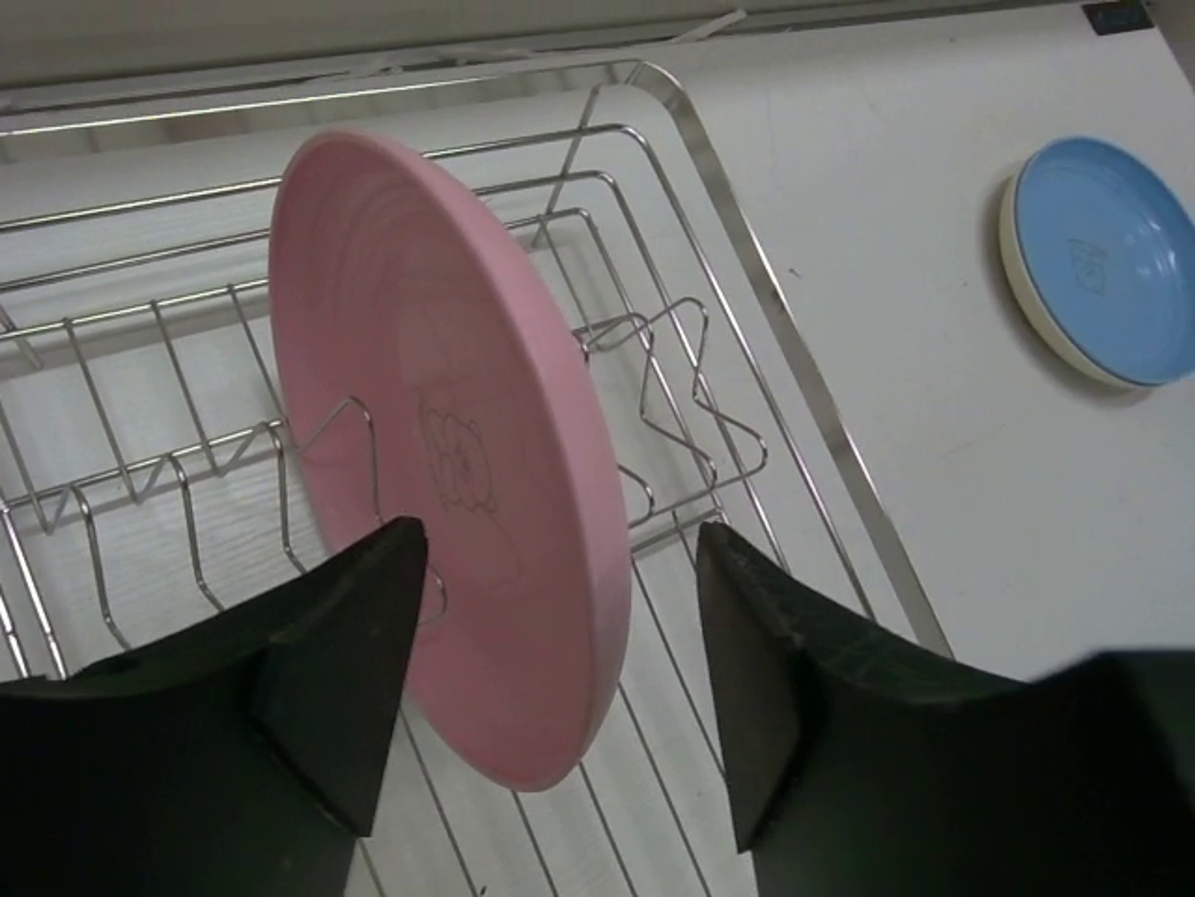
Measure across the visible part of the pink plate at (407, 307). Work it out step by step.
Real span: about 17.0 cm
Opposite edges: (320, 135), (593, 738)
Span in pixels = sqrt((593 - 320)^2 + (738 - 135)^2) = 662 px
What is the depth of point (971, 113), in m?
0.572
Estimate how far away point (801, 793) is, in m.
0.074
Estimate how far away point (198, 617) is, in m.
0.296
